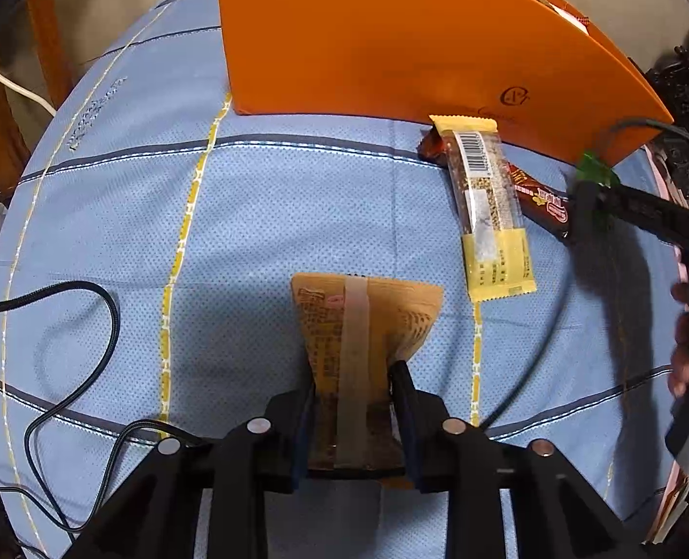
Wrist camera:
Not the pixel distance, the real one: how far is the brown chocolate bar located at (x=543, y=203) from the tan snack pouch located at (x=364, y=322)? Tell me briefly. Estimated: 14.4cm.
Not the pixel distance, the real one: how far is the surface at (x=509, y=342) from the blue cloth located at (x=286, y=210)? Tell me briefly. Estimated: 13.5cm.
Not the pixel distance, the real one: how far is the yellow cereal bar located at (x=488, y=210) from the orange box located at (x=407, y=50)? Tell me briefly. Estimated: 9.5cm.
